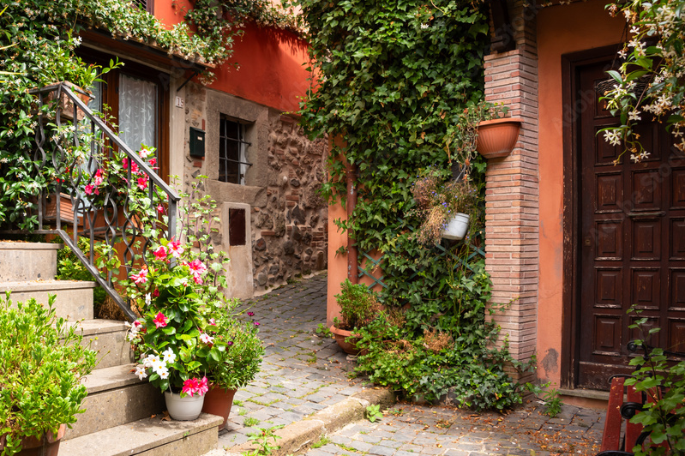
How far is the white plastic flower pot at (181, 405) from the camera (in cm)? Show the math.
Endpoints: (165, 402), (203, 402)
Physical size ≈ 21.7 cm
Apparent size = 203 - 165 = 38 px
Focal length ≈ 580 px
Depth = focal length * physical size / apparent size = 580 * 21.7 / 38 = 331.2 cm
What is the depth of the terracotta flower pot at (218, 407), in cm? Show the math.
Endpoints: (231, 388), (219, 430)
Physical size ≈ 26.7 cm
Apparent size = sqrt((231 - 219)^2 + (430 - 388)^2) = 44 px
Depth = focal length * physical size / apparent size = 580 * 26.7 / 44 = 352.0 cm
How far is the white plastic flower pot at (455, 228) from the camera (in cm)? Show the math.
Endpoints: (443, 227), (467, 227)
Physical size ≈ 21.6 cm
Apparent size = 467 - 443 = 24 px
Depth = focal length * physical size / apparent size = 580 * 21.6 / 24 = 522.0 cm
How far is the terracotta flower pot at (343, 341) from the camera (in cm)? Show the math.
Endpoints: (333, 324), (349, 354)
Physical size ≈ 32.8 cm
Apparent size = sqrt((349 - 333)^2 + (354 - 324)^2) = 34 px
Depth = focal length * physical size / apparent size = 580 * 32.8 / 34 = 559.5 cm
